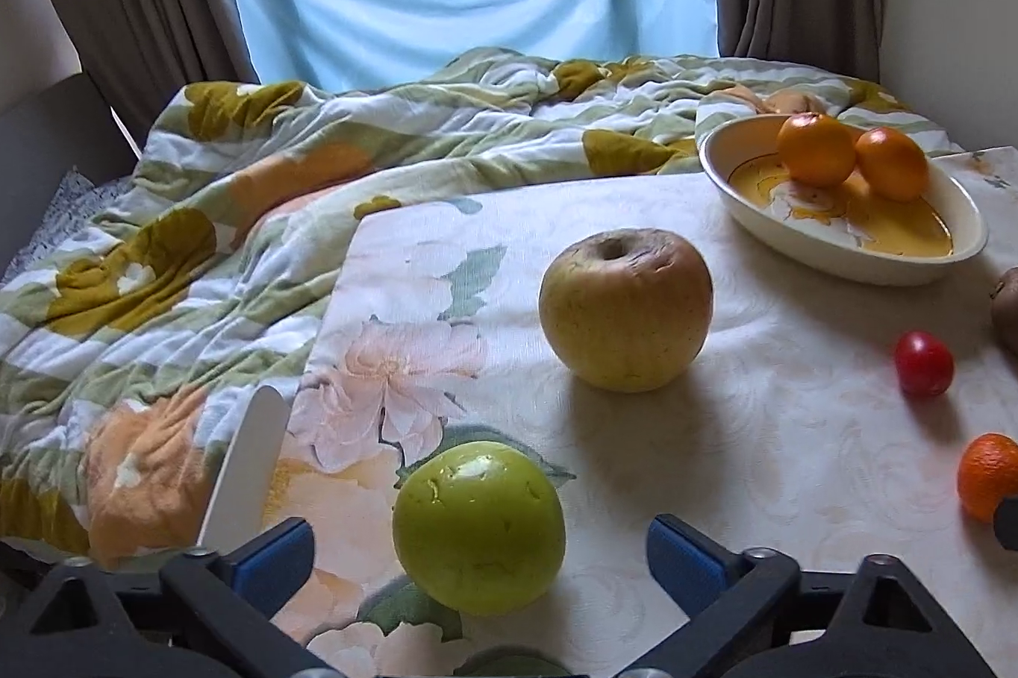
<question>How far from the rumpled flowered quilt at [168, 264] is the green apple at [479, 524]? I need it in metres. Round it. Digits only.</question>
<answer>0.85</answer>
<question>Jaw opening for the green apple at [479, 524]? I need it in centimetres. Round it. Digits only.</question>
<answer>5</answer>
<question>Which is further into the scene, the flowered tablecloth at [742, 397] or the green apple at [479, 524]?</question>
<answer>flowered tablecloth</answer>
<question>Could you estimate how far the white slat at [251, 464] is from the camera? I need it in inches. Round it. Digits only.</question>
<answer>8</answer>
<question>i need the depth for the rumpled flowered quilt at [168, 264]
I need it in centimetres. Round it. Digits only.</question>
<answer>79</answer>
